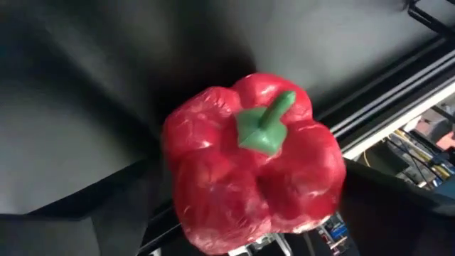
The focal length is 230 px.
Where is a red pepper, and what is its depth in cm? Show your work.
Location: (254, 157)
Endpoints: (174, 181), (333, 137)
Span in the image = √((333 − 174)² + (181 − 137)²) = 165 px
Real span ≈ 6.2 cm
Depth = focal length × real span / span in the image = 230 × 6.2 / 165 = 8.6 cm
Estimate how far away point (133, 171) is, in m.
0.08
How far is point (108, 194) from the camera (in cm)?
6.6
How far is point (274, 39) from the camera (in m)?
0.12
